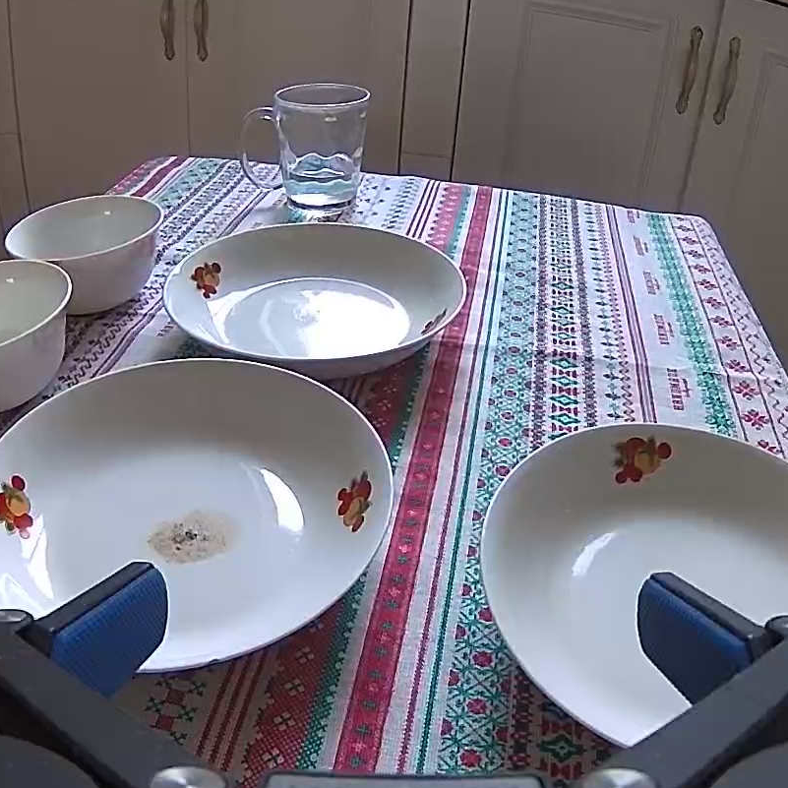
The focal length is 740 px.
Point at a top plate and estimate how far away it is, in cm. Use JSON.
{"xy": [329, 301], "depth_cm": 47.6}
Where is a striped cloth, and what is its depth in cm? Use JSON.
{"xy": [596, 314], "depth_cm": 49.7}
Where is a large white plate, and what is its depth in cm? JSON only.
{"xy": [224, 474], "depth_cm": 33.7}
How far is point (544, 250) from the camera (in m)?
0.578
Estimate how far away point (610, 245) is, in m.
0.593
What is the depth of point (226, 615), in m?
0.273
